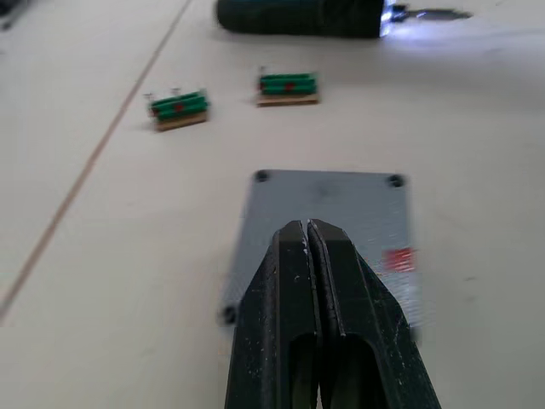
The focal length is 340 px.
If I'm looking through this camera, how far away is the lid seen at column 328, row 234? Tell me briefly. The z-distance from the camera to the lid seen at column 328, row 234 is 0.079m.
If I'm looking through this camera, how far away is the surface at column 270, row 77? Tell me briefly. The z-distance from the camera to the surface at column 270, row 77 is 0.264m.
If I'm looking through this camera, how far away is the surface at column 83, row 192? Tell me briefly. The z-distance from the camera to the surface at column 83, row 192 is 0.237m.
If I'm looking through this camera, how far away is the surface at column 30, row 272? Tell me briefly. The z-distance from the camera to the surface at column 30, row 272 is 0.203m.
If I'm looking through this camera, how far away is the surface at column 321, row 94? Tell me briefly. The z-distance from the camera to the surface at column 321, row 94 is 0.269m.
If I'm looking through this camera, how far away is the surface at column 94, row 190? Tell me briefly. The z-distance from the camera to the surface at column 94, row 190 is 0.237m.
